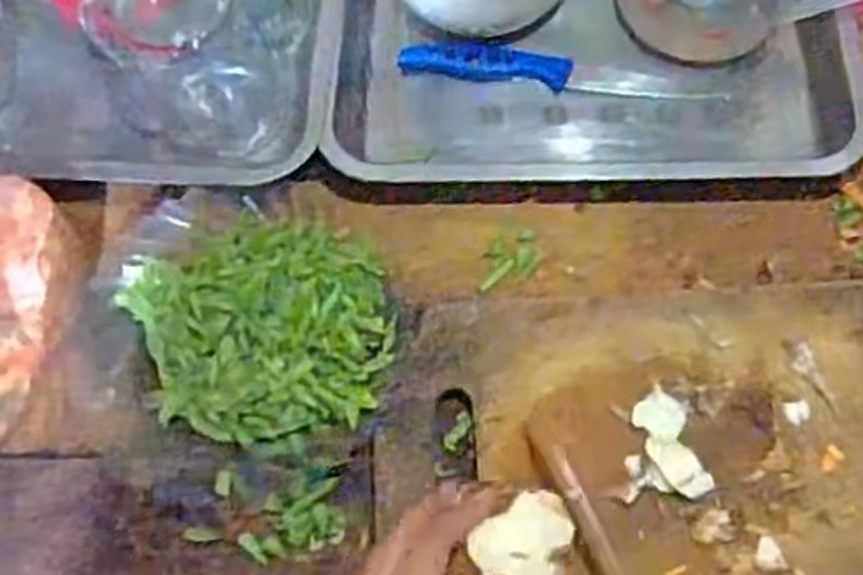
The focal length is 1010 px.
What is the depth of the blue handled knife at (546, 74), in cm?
69.1
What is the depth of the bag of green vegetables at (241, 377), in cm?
57.2
